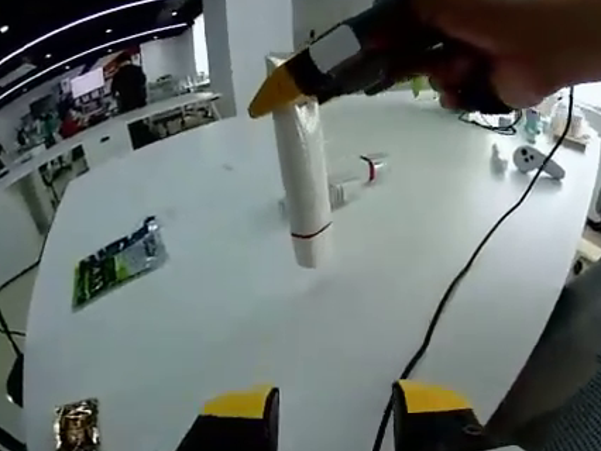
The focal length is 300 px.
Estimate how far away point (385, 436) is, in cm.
17.7
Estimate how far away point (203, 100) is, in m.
2.070
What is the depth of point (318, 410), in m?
0.196
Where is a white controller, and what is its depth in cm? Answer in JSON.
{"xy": [529, 158], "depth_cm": 52.3}
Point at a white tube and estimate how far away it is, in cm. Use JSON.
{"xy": [296, 123], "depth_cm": 20.7}
